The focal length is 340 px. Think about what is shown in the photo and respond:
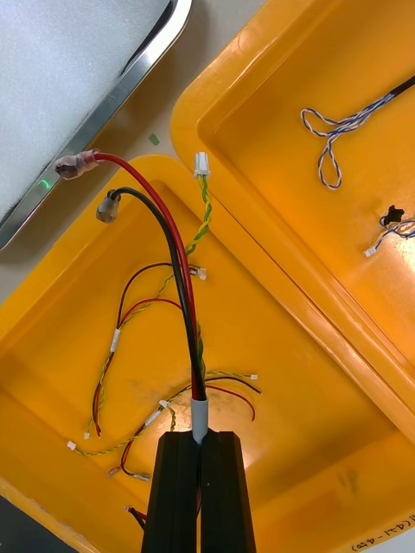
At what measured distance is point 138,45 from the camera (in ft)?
0.735

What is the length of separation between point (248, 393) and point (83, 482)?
18.9cm

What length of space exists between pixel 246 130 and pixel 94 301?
0.183 meters

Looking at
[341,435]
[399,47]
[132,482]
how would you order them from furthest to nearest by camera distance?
[132,482] > [341,435] > [399,47]

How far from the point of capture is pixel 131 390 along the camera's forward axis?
320mm

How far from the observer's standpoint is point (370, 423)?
31.3cm

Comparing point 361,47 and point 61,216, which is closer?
point 361,47

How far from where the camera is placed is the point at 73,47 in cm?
22.6

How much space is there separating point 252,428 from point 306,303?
171 mm

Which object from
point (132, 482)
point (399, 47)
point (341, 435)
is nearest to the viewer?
point (399, 47)

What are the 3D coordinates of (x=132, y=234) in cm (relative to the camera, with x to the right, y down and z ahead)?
(-5.3, -3.3, 27.1)

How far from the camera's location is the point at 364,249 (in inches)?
10.25

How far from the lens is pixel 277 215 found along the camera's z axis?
0.834 ft

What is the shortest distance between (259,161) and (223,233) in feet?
0.260

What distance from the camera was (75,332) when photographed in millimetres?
304

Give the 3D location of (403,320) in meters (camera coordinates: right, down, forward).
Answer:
(0.167, 0.036, 0.278)

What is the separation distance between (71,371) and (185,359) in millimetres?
110

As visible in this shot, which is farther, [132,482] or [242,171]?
[132,482]

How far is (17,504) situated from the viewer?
0.961 feet

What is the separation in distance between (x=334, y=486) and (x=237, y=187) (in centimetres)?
29.8

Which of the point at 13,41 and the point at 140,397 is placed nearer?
the point at 13,41

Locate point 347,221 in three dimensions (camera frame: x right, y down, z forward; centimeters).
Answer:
(11.1, -4.1, 25.5)

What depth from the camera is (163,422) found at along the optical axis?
1.079 ft
